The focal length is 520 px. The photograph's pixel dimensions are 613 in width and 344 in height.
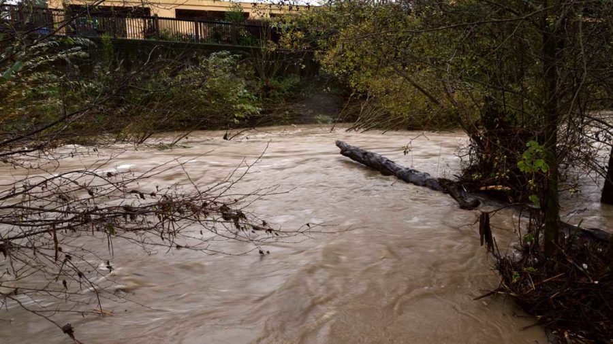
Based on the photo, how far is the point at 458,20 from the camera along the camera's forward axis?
559 centimetres

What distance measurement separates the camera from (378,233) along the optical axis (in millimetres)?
6184

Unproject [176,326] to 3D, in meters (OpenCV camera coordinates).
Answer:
(-1.00, 1.19, 3.96)

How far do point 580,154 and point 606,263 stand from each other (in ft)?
3.54

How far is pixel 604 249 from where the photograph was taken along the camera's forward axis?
4.19 meters

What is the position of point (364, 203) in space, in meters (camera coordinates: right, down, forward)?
(0.85, 0.47, 7.58)

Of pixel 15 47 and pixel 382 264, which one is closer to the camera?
pixel 15 47

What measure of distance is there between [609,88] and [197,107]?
1246 cm

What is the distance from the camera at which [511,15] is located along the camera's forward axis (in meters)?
4.99

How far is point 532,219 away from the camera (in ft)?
15.2

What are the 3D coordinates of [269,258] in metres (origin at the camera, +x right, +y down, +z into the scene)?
(-0.39, 0.90, 5.36)

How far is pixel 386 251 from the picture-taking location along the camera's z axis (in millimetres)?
5586

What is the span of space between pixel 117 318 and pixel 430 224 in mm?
3961

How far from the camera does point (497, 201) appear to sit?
7.40m

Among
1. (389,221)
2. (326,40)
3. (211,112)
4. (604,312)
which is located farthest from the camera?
(211,112)

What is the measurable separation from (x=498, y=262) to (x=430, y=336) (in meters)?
1.09

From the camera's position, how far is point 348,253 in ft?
18.1

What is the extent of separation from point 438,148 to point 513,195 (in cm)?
585

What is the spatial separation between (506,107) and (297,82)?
1547cm

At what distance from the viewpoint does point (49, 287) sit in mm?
4551

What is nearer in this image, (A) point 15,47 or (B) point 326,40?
(A) point 15,47

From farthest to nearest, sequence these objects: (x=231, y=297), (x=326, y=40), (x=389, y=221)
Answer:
(x=326, y=40) > (x=389, y=221) > (x=231, y=297)

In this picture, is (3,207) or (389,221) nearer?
(3,207)
